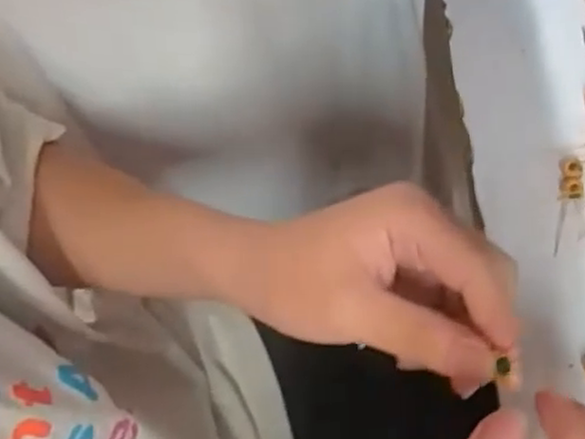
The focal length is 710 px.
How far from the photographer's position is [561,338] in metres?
0.324

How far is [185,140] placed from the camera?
457 millimetres

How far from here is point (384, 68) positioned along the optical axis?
0.432m

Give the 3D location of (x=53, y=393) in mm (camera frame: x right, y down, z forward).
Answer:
(-89, 68, 292)

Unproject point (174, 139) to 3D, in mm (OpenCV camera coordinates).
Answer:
(-67, -47, 456)

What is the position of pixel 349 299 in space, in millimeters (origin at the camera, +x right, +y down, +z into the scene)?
(23, 31, 269)

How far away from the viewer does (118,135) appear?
455 mm

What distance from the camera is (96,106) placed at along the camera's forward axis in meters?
0.435

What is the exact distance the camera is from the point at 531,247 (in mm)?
341

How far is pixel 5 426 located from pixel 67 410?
0.030m

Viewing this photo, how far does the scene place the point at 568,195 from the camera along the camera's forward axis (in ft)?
1.149

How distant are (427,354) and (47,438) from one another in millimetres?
146

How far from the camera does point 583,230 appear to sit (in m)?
0.343

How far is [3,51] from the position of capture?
1.347 feet
